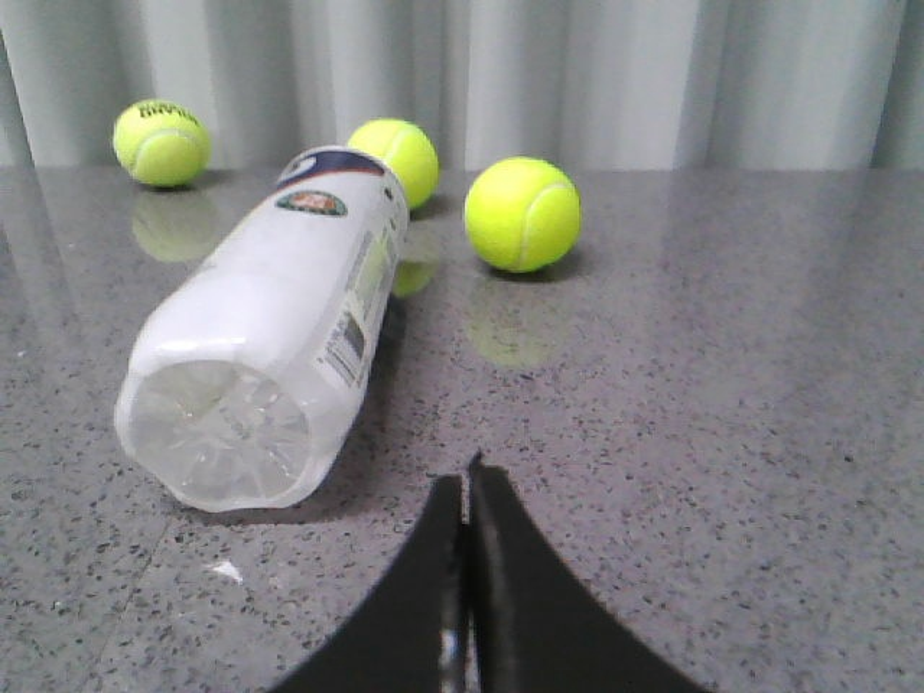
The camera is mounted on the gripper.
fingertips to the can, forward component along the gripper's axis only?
3.9 inches

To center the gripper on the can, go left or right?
left

